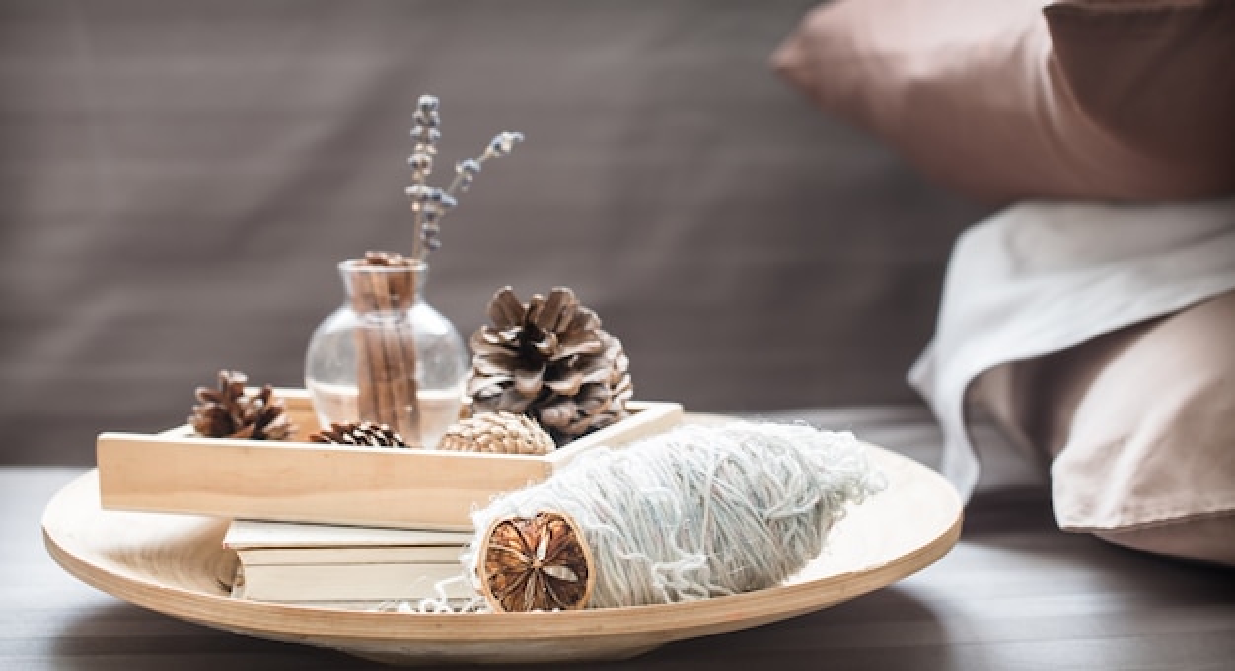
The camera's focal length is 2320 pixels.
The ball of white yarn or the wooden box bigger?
the wooden box
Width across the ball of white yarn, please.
approximately 3.0 in
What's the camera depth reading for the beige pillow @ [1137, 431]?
approximately 46.4 in
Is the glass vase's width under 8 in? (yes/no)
yes
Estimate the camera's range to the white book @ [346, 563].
approximately 42.5 in
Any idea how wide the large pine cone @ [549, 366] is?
approximately 3.4 in
